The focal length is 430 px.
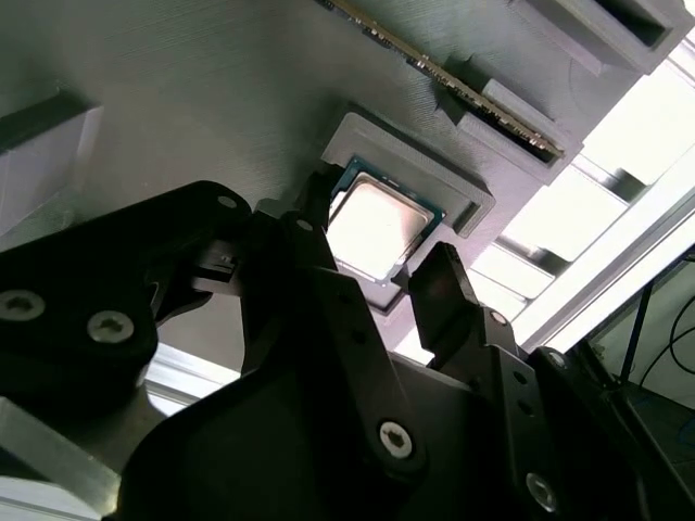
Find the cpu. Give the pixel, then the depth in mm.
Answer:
(375, 224), 145 mm

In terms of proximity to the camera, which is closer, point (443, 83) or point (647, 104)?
point (443, 83)

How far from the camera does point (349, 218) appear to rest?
5.67 inches

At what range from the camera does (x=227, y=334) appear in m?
0.19

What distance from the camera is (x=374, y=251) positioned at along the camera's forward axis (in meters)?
0.15

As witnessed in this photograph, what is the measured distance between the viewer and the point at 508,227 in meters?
0.17

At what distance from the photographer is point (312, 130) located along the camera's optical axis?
14.1 cm

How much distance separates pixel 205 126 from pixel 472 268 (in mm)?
117

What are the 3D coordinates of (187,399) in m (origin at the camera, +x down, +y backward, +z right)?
(0.076, -0.229, -0.085)

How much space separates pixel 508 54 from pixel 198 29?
0.09m

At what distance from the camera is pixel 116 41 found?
0.414ft

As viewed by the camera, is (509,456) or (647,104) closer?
(509,456)

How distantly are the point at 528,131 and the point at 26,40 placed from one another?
0.15 m

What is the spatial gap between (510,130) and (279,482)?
0.10 m

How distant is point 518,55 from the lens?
0.421 feet

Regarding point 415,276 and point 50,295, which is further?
point 415,276

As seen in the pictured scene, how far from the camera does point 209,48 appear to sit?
127 millimetres

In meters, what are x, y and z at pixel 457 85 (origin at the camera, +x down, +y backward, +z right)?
(-0.044, -0.109, 0.028)
